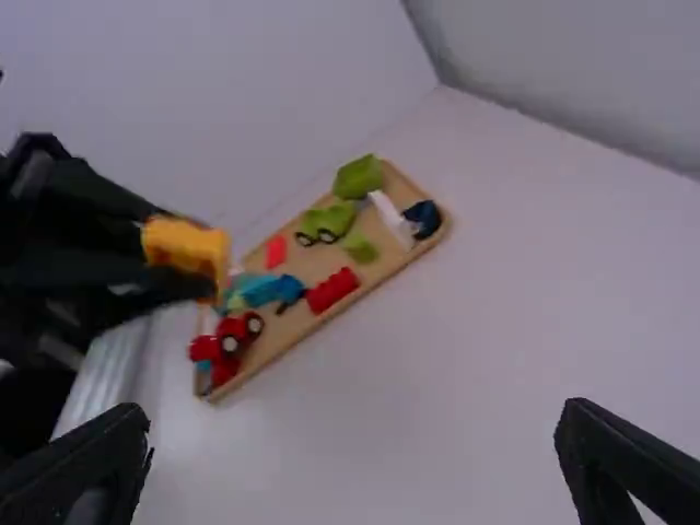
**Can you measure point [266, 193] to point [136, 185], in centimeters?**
22.9 cm.

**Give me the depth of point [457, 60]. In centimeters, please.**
72.1 cm.

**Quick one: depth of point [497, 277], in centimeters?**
40.7 cm.

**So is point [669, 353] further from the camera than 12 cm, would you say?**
Yes.

